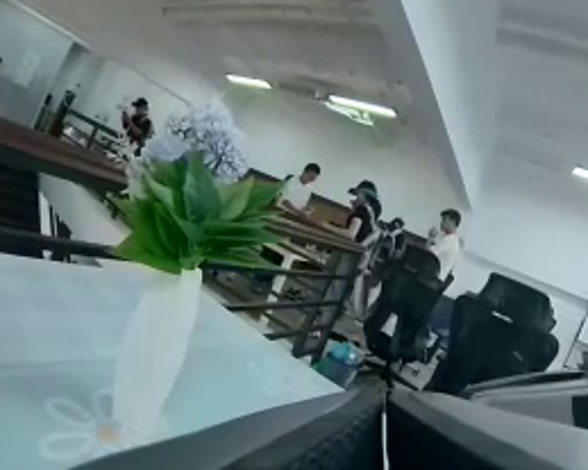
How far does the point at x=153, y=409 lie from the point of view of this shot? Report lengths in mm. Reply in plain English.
The camera is separated from the point at x=153, y=409 by 409 millimeters.

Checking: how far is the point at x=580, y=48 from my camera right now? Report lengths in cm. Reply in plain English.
In this image, the depth of the point at x=580, y=48 is roughly 216 centimeters.

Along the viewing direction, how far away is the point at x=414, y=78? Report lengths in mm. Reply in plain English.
In this image, the depth of the point at x=414, y=78 is roughly 2057 millimeters.

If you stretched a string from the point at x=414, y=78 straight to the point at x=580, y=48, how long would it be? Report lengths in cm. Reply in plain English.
Going straight from the point at x=414, y=78 to the point at x=580, y=48 covers 186 centimeters.

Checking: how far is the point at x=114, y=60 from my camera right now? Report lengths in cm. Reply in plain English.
From where the picture was taken, the point at x=114, y=60 is about 531 centimeters away.

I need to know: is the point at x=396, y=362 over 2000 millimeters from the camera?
Yes.

